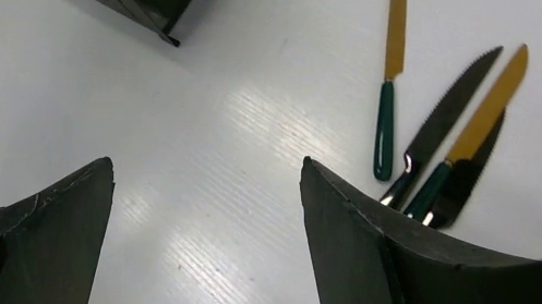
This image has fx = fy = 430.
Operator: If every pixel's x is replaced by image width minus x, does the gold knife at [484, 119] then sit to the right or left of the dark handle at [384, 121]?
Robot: left
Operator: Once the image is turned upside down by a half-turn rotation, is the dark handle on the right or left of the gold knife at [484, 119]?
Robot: right
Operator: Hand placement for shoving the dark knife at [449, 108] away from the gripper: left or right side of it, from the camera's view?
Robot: left
